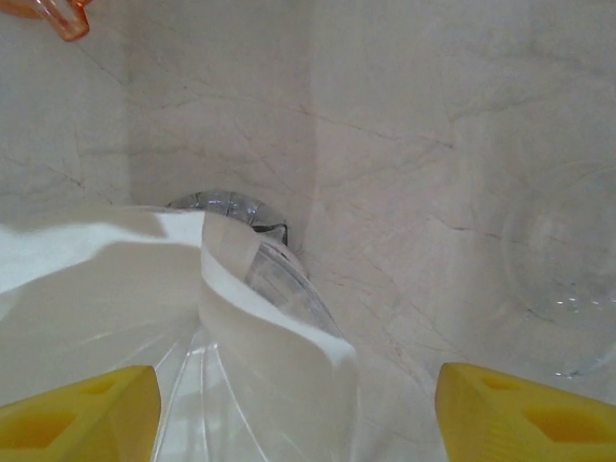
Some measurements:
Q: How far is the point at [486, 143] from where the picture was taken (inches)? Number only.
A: 11.0
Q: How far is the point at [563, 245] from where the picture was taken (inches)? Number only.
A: 11.5
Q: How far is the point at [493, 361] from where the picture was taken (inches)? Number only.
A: 11.6
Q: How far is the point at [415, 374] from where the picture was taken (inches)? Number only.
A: 11.4
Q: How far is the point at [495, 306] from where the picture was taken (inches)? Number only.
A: 11.4
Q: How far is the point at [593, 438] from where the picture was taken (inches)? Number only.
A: 2.7
